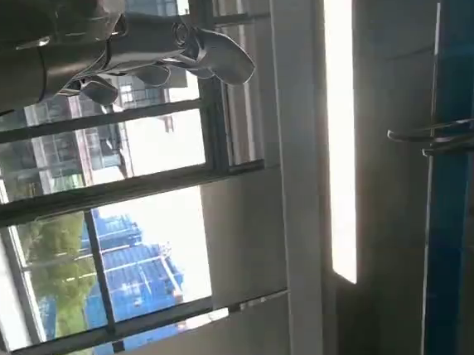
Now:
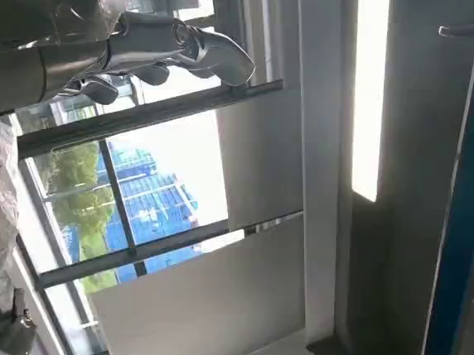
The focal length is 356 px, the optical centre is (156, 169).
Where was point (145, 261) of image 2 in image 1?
[124, 339]
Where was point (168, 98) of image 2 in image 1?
[156, 172]
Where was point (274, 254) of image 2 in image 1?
[259, 336]
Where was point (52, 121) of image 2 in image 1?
[39, 187]
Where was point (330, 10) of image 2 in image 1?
[305, 100]
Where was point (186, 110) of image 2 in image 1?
[171, 184]
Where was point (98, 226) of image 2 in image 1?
[77, 298]
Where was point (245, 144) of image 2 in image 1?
[229, 220]
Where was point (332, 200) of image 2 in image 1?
[316, 280]
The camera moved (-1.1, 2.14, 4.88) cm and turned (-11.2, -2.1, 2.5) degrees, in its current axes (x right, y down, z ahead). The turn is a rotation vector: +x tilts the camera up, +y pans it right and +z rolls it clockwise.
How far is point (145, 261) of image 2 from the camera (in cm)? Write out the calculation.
Same point in image 1: (124, 339)
Lens distortion: small
With the camera's turn undone = (124, 339) rotated by (11.2, 2.1, -2.5) degrees = (144, 261)
Parallax in x = 144 - 145 = -1 px, too small to triangulate
Depth by eye: about 313.8 cm
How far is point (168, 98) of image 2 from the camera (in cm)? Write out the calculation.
Same point in image 1: (156, 172)
Lens distortion: small
With the camera's turn undone = (156, 172) rotated by (11.2, 2.1, -2.5) degrees = (168, 101)
Parallax in y = 101 - 98 = 3 px, too small to triangulate
Depth by eye: about 269.7 cm
